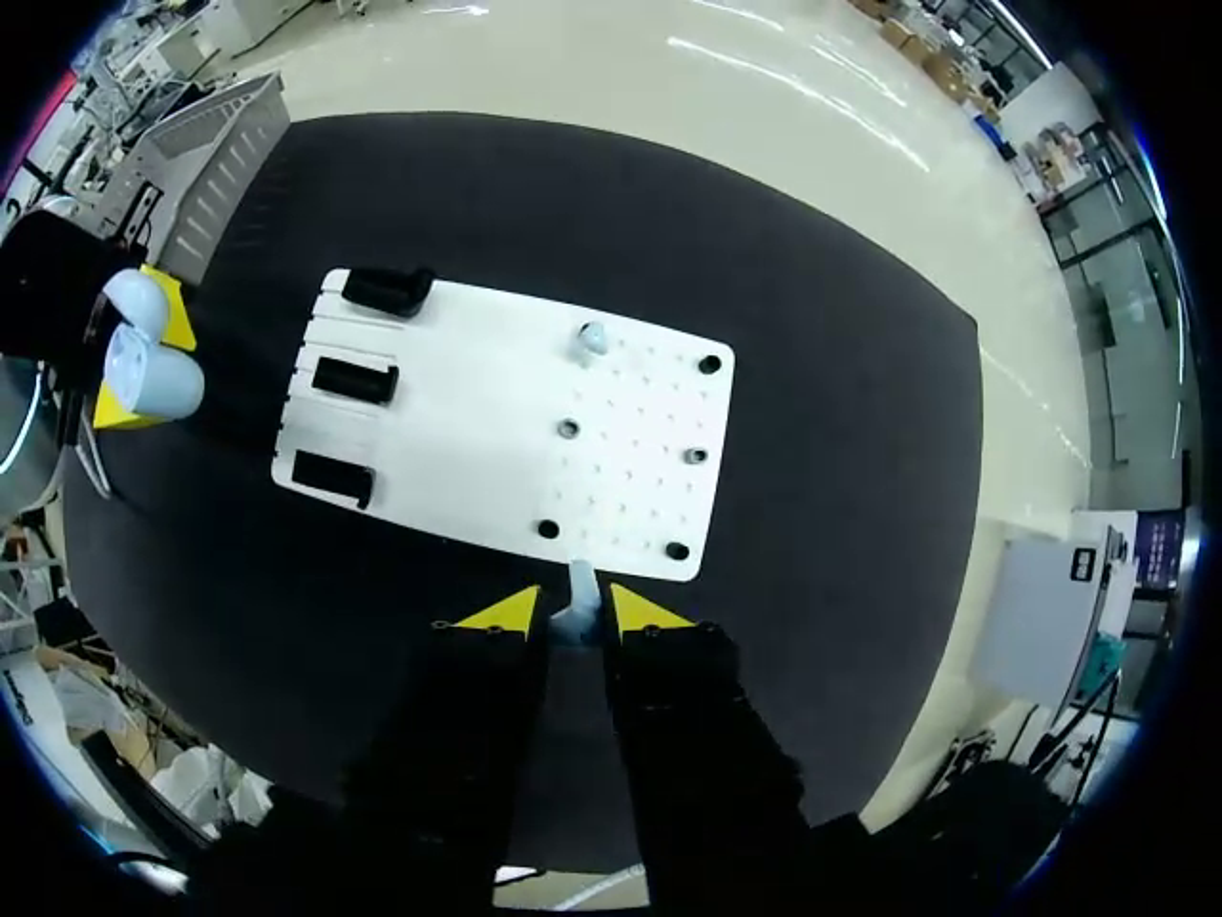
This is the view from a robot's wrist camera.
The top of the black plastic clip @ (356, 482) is four centimetres above the table.
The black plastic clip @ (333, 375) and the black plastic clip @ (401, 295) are six centimetres apart.
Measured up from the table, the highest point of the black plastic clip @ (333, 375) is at four centimetres.
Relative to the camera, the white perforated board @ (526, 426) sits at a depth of twenty-four centimetres.
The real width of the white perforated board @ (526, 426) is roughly sixteen centimetres.
